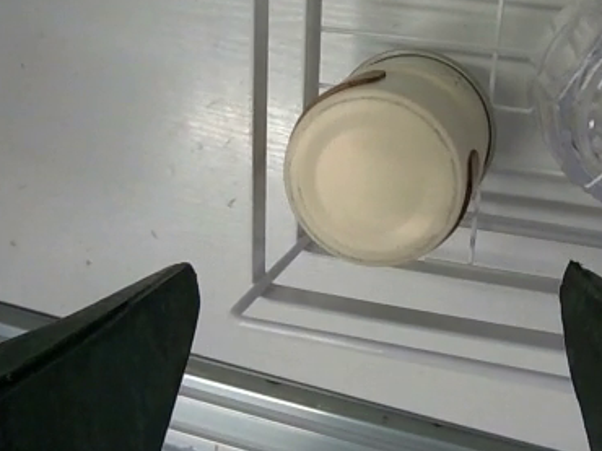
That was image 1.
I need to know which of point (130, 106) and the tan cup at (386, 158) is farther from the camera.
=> point (130, 106)
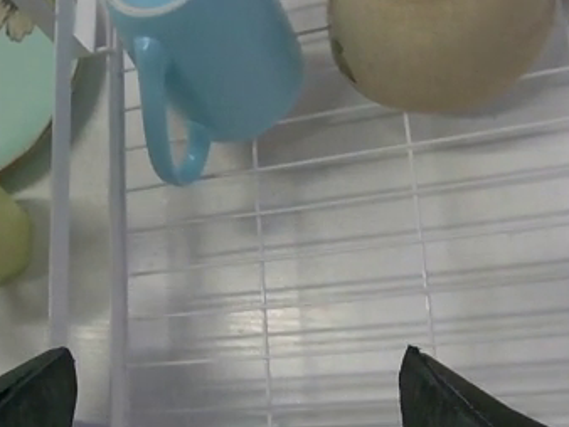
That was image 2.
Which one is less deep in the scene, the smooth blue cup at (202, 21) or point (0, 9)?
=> smooth blue cup at (202, 21)
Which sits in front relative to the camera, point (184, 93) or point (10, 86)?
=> point (184, 93)
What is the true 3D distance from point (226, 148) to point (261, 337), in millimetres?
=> 126
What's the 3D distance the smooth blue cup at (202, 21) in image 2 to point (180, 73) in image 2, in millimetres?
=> 28
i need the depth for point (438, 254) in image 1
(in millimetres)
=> 354
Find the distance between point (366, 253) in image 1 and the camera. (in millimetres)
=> 228
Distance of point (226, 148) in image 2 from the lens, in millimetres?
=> 434
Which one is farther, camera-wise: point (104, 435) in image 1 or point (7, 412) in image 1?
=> point (104, 435) in image 1
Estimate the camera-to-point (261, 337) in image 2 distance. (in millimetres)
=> 390
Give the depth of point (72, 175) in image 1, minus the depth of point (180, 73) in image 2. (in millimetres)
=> 100
